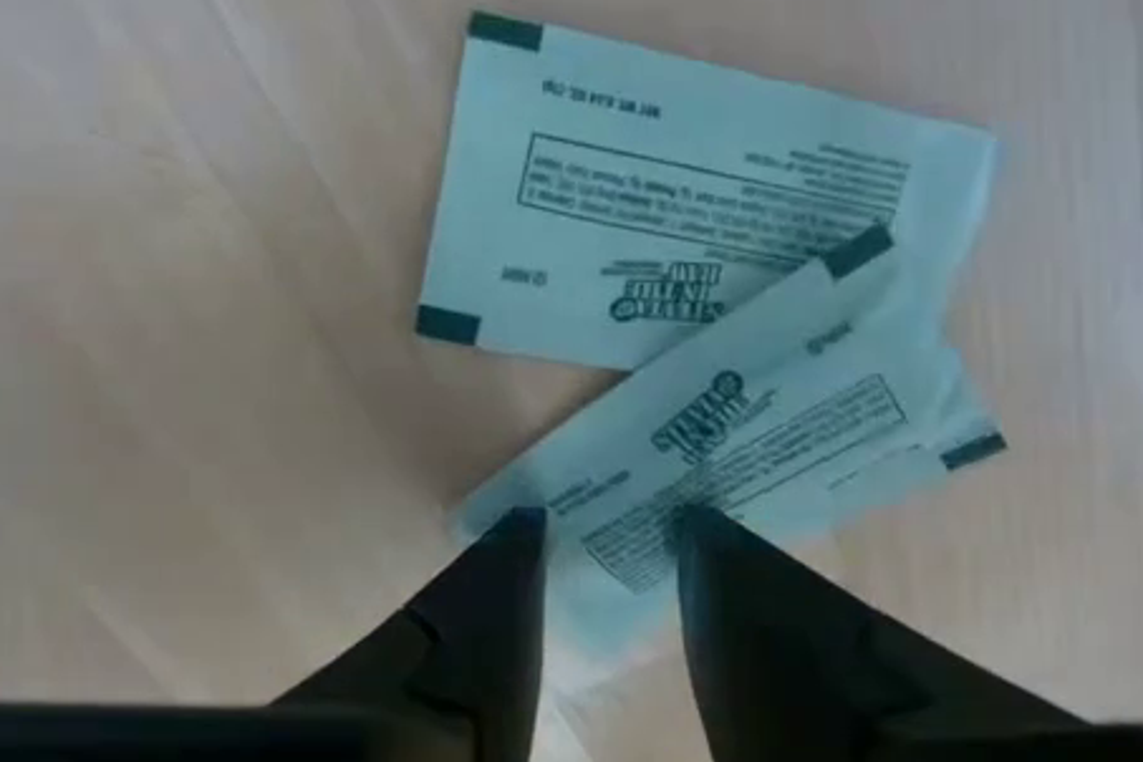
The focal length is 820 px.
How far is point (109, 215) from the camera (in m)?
0.079
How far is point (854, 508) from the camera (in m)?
0.104
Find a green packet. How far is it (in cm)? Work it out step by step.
Position in the image: (657, 177)
Edge pixels: (687, 336), (735, 70)
Apparent size = sqrt((735 - 687)^2 + (336 - 70)^2) = 270 px
Physical size: about 2.8 cm
Depth = focal length * physical size / apparent size = 820 * 2.8 / 270 = 8.5 cm
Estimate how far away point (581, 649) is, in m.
0.111
